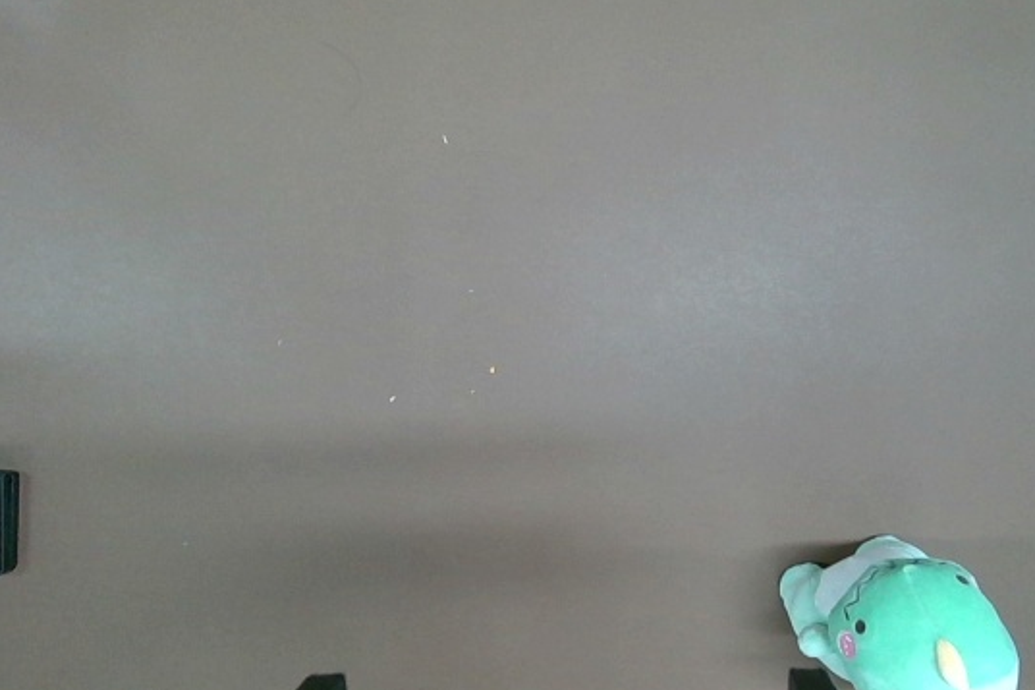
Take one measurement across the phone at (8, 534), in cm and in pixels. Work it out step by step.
Real span ≈ 8.4 cm
Edge pixels: (8, 470), (8, 573)
Span in the image = 573 − 470 = 103 px
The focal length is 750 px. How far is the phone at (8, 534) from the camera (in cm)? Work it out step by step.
Distance from the camera = focal length × real span / span in the image = 750 × 8.4 / 103 = 61.2 cm
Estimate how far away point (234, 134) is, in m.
0.57
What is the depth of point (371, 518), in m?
0.59
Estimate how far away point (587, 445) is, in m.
0.59
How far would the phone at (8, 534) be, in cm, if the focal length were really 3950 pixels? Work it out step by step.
Distance from the camera = focal length × real span / span in the image = 3950 × 8.4 / 103 = 322.1 cm
